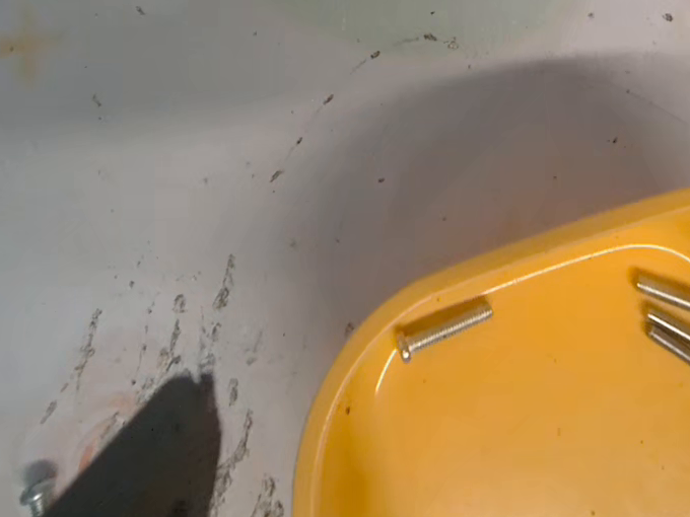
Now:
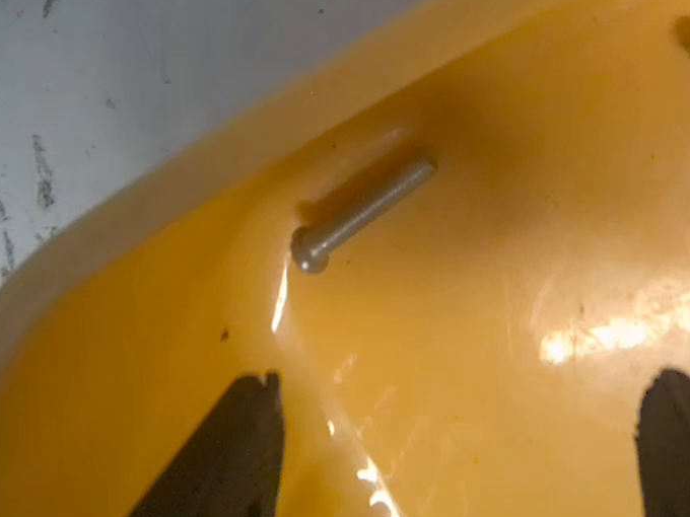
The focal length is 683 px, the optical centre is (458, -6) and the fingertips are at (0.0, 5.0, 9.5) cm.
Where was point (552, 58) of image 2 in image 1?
[565, 271]
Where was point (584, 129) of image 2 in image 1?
[577, 319]
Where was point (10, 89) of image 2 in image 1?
[226, 221]
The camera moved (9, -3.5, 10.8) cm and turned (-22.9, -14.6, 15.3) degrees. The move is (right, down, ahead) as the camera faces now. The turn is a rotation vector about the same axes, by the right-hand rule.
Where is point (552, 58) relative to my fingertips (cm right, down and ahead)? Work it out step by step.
Match in image 1: (565, 271)
Lens distortion: small
Corrected for the turn = (565, 271) rotated by (22.9, 14.6, -15.3) degrees = (777, -65)
Shift in x = 777 - 552 = 225 px
Pixels from centre = 777 - 458 = 319 px
Depth = (focal length · move right - pixels from centre · move ahead) / shift = (683 · 9 - 319 · 10.8) / 225 = (6147 - 3445.2) / 225 = 2701.8 / 225 = 12.0 cm
Right of the camera = (x - centre x) · depth / focal length = (552 - 458) · 12.0 / 683 = 1.7 cm
Down from the camera = (y - centre y) · depth / focal length = (58 - (-6)) · 12.0 / 683 = 1.1 cm
From the fingertips = (right, down, depth) - fingertips = (1.7, 1.1, 12.0) - (0.0, 5.0, 9.5) = (1.7, -3.9, 2.5) cm
Would closing now pinch that exact spot? no
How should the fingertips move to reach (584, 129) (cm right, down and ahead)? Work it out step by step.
Match in image 1: (577, 319)
Lens distortion: small
Corrected for the turn = (577, 319) rotated by (22.9, 14.6, -15.3) degrees = (796, -24)
Shift in x = 796 - 584 = 212 px
Pixels from centre = 796 - 458 = 338 px
Depth = (focal length · move right - pixels from centre · move ahead) / shift = (683 · 9 - 338 · 10.8) / 212 = (6147 - 3650.4) / 212 = 2496.6 / 212 = 11.8 cm
Right of the camera = (x - centre x) · depth / focal length = (584 - 458) · 11.8 / 683 = 2.2 cm
Down from the camera = (y - centre y) · depth / focal length = (129 - (-6)) · 11.8 / 683 = 2.3 cm
From the fingertips = (right, down, depth) - fingertips = (2.2, 2.3, 11.8) - (0.0, 5.0, 9.5) = (2.2, -2.7, 2.3) cm
Would closing now pinch that exact spot? no
